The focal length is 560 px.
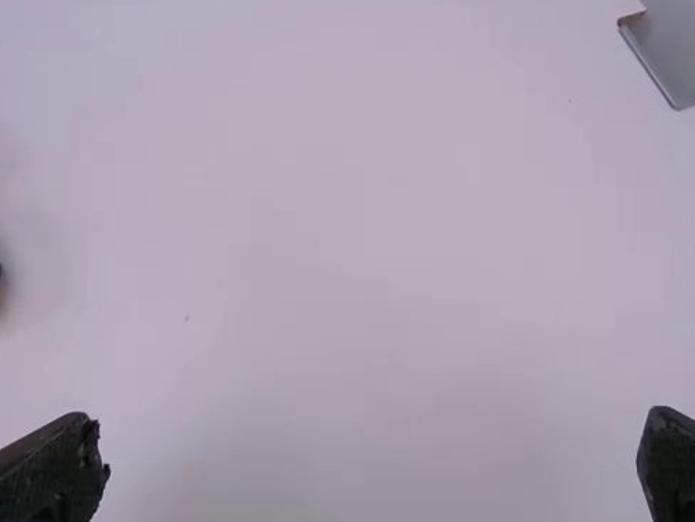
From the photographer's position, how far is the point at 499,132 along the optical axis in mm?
269

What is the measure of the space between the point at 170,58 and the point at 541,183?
18.1 centimetres

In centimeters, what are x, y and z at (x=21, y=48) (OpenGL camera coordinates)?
(-13.8, 9.0, -23.5)

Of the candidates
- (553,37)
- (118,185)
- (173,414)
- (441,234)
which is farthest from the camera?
(553,37)

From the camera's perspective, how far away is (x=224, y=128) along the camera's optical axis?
240 mm

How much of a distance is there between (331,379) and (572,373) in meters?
0.103

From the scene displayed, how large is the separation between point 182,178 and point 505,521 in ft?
0.604

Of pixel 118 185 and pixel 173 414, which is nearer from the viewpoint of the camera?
pixel 173 414

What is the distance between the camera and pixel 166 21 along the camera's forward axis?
0.252 meters

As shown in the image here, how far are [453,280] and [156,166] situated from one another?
0.434 feet

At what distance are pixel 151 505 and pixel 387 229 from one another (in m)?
0.136

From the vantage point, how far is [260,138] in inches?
9.53

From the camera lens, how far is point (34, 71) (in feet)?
0.763

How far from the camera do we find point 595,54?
301mm

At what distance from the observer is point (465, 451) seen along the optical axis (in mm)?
215

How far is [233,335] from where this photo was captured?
21.3cm

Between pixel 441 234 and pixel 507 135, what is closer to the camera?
pixel 441 234

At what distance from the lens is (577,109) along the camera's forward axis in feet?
0.933

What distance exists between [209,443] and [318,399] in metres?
0.041

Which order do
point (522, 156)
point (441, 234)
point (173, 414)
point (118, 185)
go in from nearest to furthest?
point (173, 414) < point (118, 185) < point (441, 234) < point (522, 156)

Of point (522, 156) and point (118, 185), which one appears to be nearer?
point (118, 185)

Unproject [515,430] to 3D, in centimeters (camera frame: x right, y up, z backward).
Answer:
(6.7, -6.7, -22.2)

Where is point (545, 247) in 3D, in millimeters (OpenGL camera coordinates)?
(91, 6, -252)
